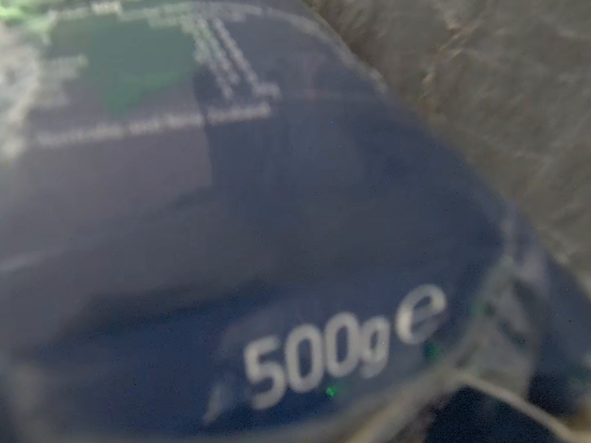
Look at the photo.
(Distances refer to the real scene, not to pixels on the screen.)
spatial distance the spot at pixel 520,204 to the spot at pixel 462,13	2in
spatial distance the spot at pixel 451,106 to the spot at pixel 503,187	1in
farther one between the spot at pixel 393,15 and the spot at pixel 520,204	the spot at pixel 393,15
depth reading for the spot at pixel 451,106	4in
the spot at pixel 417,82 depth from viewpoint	4in
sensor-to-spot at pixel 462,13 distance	4in
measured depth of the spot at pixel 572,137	3in
